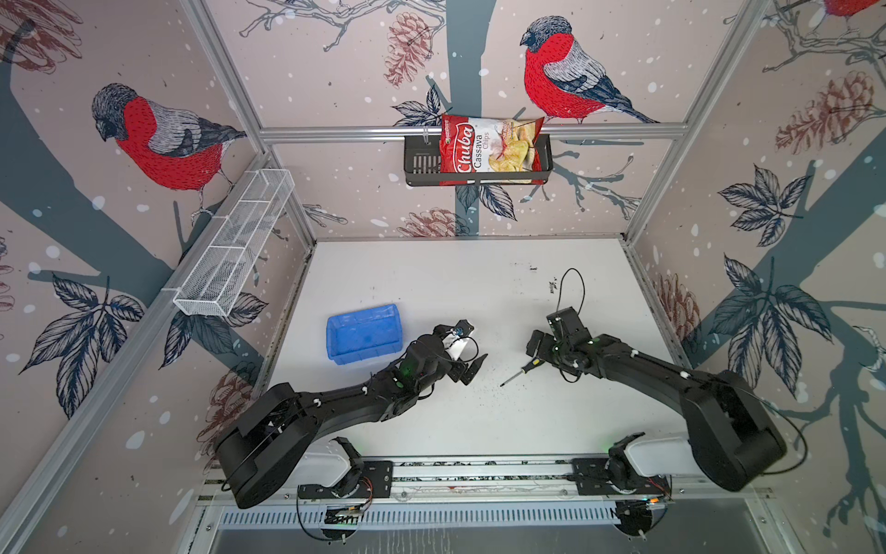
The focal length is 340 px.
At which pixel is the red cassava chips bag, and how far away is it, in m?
(468, 144), 0.890 m
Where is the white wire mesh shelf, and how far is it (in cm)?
(218, 278), 72.6 cm
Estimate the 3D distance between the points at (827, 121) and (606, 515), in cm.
86.0
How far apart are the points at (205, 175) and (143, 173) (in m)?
0.161
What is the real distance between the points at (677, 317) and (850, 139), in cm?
59.0
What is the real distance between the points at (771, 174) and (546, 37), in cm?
57.8
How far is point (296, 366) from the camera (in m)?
0.918
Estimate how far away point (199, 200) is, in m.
0.762
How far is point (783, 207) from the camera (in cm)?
67.6
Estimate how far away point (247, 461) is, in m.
0.422
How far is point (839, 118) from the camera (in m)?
0.575
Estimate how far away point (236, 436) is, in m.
0.444
